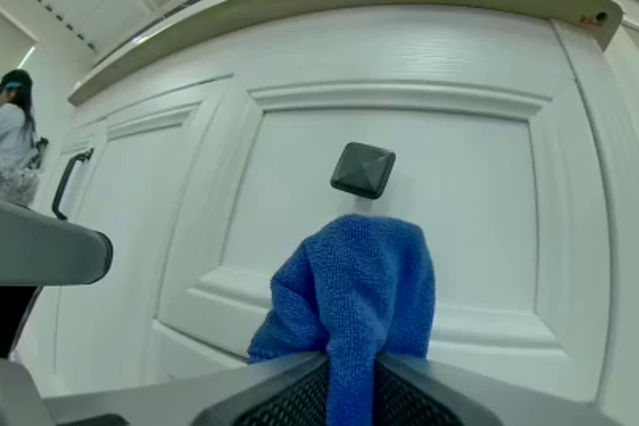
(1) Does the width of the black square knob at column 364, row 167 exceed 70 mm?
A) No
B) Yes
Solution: A
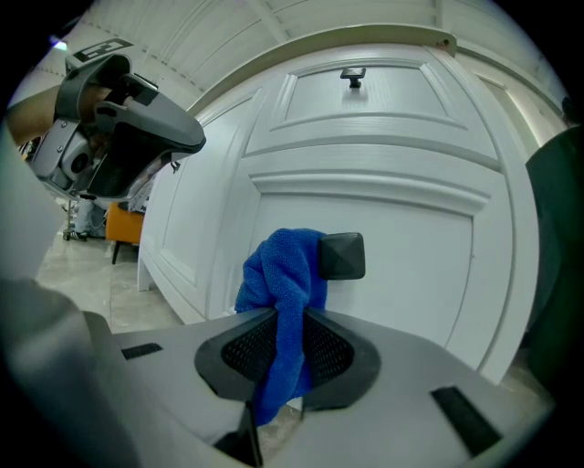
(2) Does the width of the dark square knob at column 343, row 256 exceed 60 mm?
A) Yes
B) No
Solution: B
